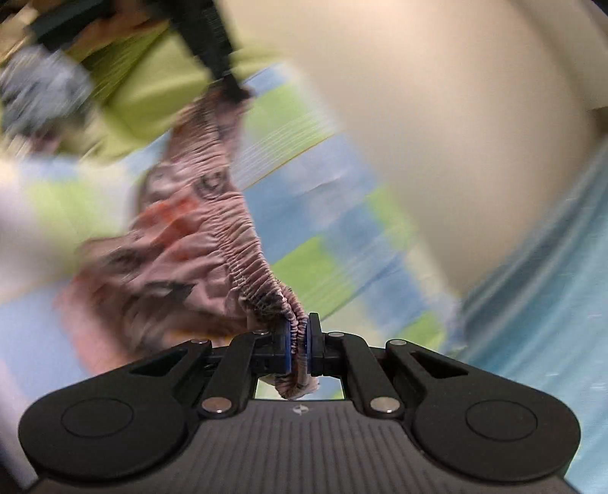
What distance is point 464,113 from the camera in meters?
0.876

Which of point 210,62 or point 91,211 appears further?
point 91,211

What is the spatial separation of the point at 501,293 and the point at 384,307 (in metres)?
0.554

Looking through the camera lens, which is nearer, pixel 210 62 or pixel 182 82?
pixel 210 62

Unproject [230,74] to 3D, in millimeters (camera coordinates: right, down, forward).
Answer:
(-80, -209, 267)

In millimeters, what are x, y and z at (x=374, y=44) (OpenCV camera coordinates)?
(274, -800, 820)

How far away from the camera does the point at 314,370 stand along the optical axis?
0.094 m

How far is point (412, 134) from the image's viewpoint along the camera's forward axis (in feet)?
2.943

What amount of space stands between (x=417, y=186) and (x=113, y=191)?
0.926m

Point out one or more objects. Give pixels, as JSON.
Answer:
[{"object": "pink printed cloth garment", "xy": [179, 247]}]

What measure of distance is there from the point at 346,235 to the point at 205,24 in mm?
515

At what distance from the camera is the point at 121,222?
17.34 inches

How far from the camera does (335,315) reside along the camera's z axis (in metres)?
0.659

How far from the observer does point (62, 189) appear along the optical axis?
0.336m

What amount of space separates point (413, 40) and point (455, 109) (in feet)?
1.072

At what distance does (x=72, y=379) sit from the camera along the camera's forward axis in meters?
0.201

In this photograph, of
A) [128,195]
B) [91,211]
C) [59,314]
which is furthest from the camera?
[128,195]

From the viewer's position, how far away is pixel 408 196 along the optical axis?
943 millimetres
